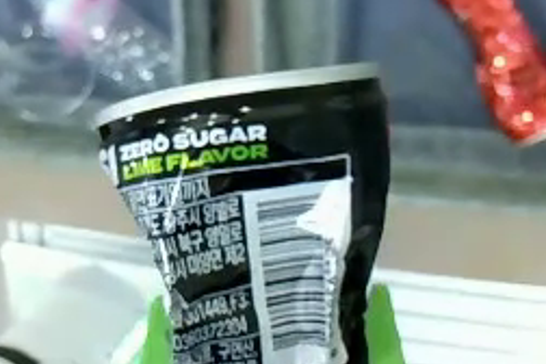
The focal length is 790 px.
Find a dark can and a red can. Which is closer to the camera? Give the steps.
Dark can: at (252, 180), depth ≈ 11.0 cm
Red can: at (527, 94), depth ≈ 49.9 cm
Compare the depths: 11.0 < 49.9
Closer to the camera: dark can
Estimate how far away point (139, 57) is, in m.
0.613
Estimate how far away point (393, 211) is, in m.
0.601
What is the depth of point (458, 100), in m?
0.558
